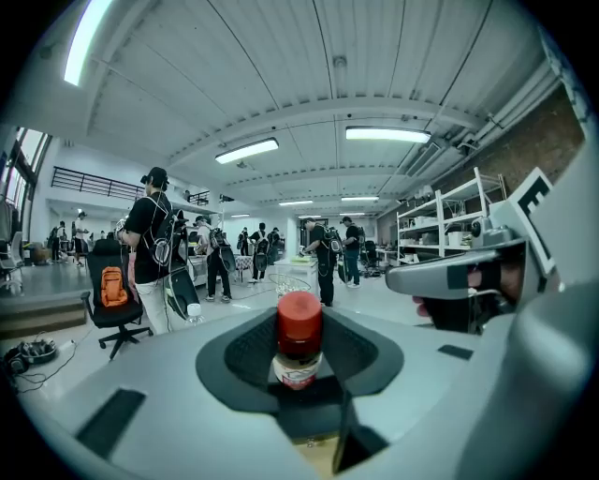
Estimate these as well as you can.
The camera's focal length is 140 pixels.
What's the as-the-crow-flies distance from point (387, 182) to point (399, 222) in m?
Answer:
My estimate is 1.28 meters.
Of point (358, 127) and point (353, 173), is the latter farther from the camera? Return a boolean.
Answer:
True
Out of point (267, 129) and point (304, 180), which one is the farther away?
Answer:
Point (304, 180) is farther.
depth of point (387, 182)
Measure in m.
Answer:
3.64 meters.
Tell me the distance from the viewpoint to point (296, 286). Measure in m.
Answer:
Roughly 1.86 meters from the viewpoint.
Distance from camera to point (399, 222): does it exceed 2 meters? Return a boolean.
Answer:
True
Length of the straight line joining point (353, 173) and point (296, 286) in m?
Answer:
My estimate is 2.87 meters.
